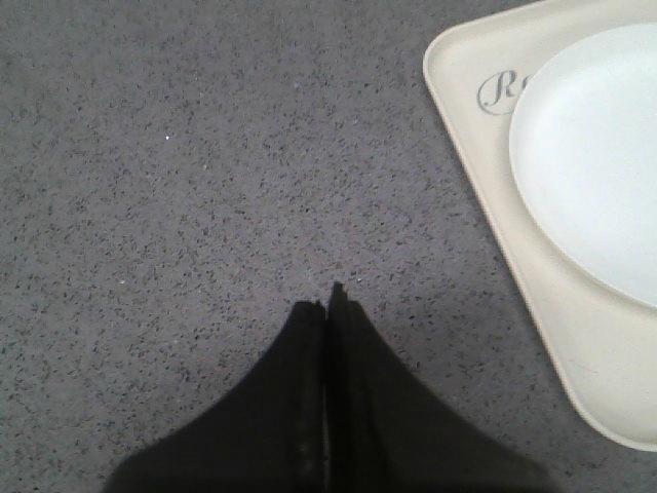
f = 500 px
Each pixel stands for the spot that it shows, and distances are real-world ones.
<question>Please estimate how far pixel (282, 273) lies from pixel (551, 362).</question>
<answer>~15.0cm</answer>
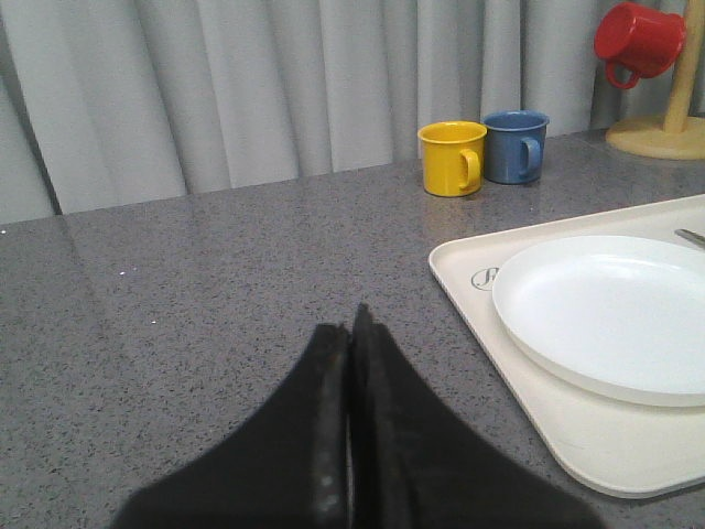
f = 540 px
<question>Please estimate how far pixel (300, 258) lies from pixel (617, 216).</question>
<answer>~31.2cm</answer>
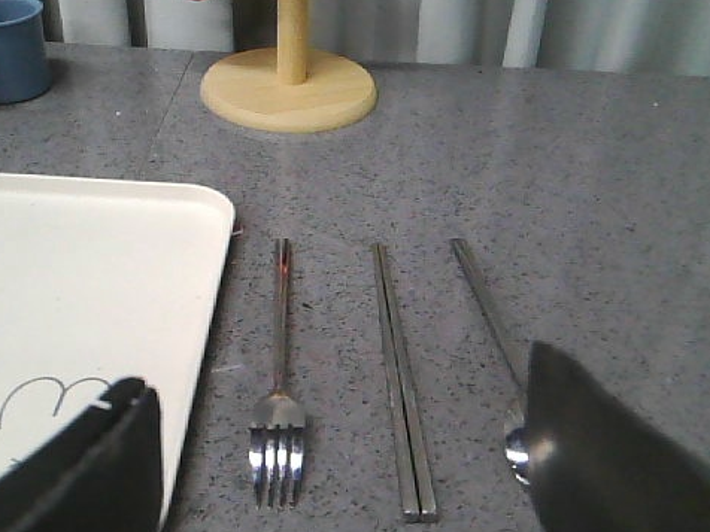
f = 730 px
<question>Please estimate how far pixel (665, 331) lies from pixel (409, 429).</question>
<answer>~16.7cm</answer>
